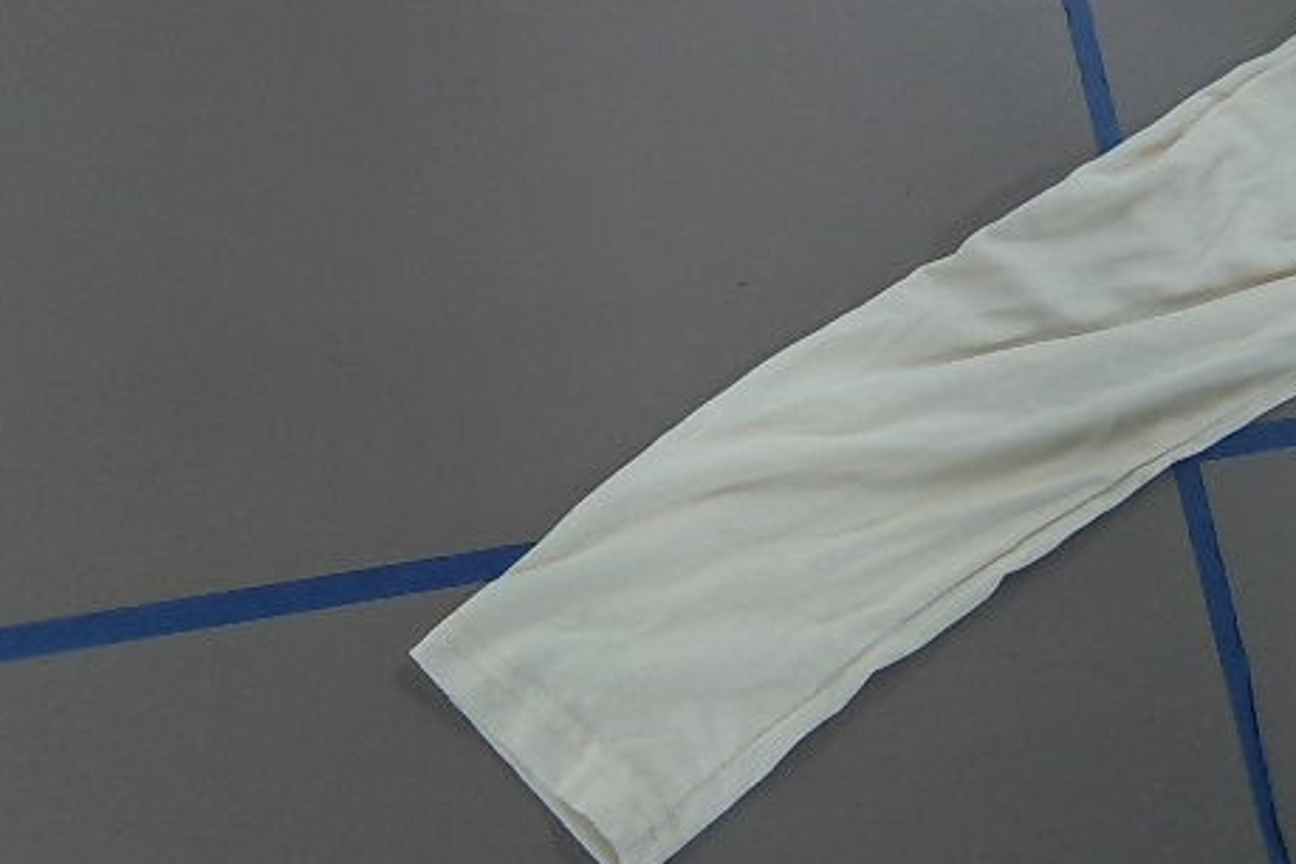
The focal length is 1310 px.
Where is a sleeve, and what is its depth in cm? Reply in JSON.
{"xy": [904, 458], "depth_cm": 43.3}
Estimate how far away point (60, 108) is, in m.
0.42
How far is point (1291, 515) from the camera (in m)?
0.46
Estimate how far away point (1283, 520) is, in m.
0.45
